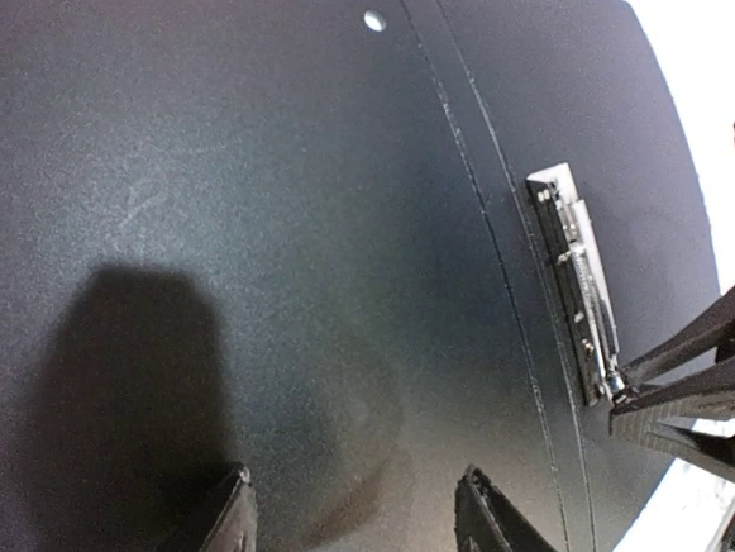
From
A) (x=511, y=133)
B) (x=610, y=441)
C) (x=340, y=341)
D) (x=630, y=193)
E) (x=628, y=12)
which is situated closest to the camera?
(x=340, y=341)

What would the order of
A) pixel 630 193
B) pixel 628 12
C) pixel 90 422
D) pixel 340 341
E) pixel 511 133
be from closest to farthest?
pixel 90 422, pixel 340 341, pixel 511 133, pixel 630 193, pixel 628 12

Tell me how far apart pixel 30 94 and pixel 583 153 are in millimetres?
208

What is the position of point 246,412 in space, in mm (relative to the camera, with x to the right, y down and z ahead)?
(-29, 33, 98)

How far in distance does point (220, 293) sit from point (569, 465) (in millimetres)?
154

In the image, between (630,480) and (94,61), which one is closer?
(94,61)

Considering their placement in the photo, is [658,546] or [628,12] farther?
[628,12]

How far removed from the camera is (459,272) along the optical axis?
0.133m

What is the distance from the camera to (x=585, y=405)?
0.535 feet

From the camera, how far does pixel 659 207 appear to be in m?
0.217

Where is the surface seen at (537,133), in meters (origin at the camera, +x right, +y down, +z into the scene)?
(0.069, -0.058, 0.160)

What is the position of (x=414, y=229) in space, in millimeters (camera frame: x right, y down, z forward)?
(14, -14, 126)

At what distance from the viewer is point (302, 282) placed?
0.356 feet

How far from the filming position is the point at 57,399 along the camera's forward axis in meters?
0.076

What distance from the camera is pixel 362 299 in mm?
116

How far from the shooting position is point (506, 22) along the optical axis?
6.34 inches

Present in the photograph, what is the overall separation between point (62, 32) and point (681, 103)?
15.74 inches

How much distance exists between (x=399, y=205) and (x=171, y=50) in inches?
3.07

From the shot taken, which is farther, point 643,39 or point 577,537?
point 643,39

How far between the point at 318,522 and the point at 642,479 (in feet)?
0.648

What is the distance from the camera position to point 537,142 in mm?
159

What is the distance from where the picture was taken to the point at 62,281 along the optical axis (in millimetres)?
80

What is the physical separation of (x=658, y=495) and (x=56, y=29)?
35.9 cm
